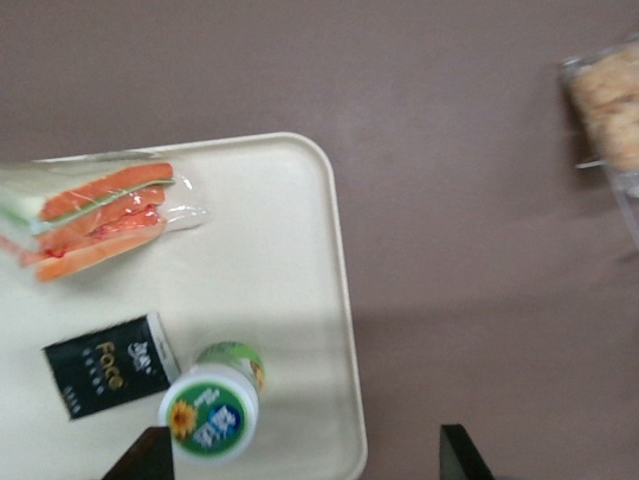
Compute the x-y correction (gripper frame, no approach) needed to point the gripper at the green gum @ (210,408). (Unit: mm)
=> 62mm left; 34mm down
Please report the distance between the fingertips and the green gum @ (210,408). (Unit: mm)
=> Approx. 118mm
